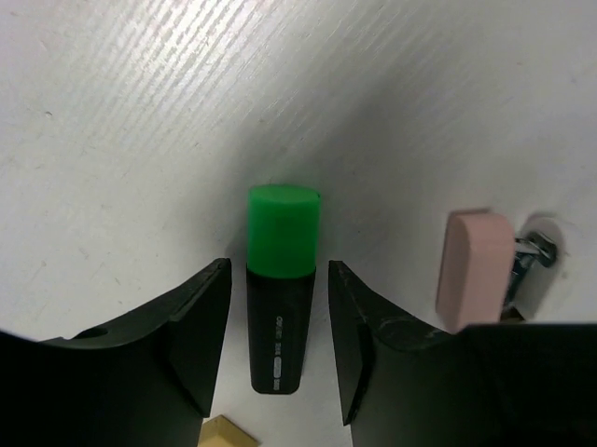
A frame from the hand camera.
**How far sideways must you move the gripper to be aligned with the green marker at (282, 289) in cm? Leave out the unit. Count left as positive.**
-0.2

